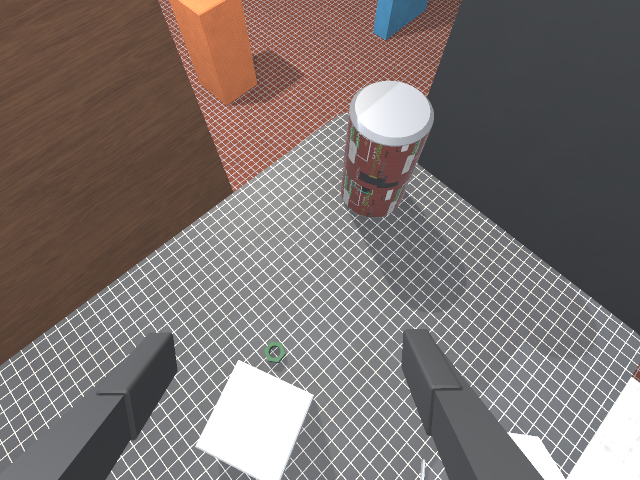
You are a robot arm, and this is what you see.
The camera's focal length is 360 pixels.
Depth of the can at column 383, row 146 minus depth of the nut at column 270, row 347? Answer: -43 millimetres.
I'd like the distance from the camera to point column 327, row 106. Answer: 1560 millimetres.
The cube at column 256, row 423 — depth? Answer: 242 millimetres.
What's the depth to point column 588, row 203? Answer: 534 millimetres.
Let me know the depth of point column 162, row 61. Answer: 582 millimetres.
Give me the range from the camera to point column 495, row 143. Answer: 580 millimetres.
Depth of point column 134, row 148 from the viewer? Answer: 652 millimetres.
